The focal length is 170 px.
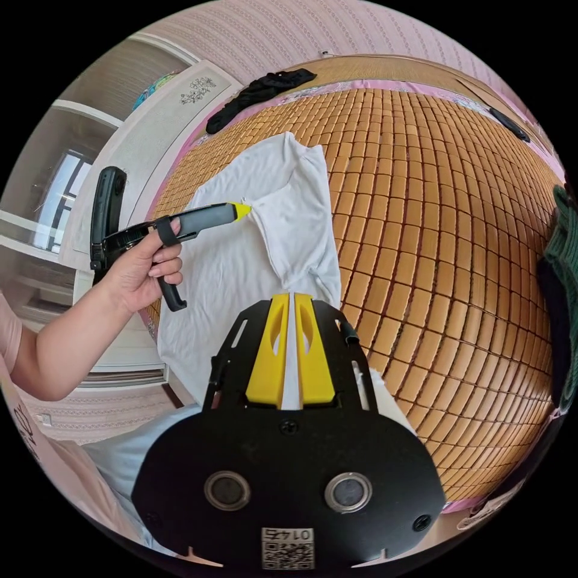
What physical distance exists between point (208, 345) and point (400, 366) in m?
0.30

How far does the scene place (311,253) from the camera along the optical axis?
211mm

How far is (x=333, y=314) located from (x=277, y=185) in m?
0.27

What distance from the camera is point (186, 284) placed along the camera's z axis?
1.116ft

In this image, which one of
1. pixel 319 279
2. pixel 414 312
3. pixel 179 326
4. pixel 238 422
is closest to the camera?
pixel 238 422

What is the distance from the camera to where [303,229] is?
0.23m

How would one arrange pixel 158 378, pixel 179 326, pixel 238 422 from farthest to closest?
1. pixel 158 378
2. pixel 179 326
3. pixel 238 422

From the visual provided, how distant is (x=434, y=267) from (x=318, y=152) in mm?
261

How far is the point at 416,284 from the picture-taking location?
15.0 centimetres

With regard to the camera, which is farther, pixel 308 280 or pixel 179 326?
pixel 179 326

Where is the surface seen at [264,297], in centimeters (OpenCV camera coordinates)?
(-3.2, 0.3, 23.7)

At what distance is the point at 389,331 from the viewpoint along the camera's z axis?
157 millimetres

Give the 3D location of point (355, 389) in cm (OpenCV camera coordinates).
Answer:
(2.7, 3.8, 5.8)

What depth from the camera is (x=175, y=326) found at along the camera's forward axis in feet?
1.14

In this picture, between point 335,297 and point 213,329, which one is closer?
point 335,297

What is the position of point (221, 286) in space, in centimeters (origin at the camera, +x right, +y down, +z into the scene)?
(-11.6, -1.4, 28.3)

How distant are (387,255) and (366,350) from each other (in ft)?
0.36

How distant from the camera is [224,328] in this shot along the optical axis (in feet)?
0.87

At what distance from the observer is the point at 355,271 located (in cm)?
18.8

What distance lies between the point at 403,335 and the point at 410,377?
4.7 cm

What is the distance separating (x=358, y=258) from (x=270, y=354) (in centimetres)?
16.3

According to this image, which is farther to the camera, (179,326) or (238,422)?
(179,326)

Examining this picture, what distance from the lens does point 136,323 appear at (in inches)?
40.19
